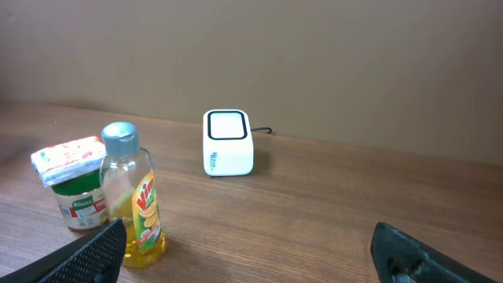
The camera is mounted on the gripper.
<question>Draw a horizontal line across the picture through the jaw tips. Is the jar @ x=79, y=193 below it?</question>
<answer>no</answer>
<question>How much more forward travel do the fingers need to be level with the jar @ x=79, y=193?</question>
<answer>17.8 cm</answer>
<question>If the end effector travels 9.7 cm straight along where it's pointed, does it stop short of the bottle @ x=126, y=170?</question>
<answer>yes</answer>
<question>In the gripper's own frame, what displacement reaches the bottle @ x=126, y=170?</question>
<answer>11.8 cm left / 5.5 cm down / 13.7 cm forward</answer>
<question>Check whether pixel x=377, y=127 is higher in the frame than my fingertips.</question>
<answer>yes</answer>
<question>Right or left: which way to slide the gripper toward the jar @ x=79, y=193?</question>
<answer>left</answer>
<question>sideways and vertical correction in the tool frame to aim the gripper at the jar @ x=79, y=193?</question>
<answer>20.6 cm left / 11.4 cm down</answer>
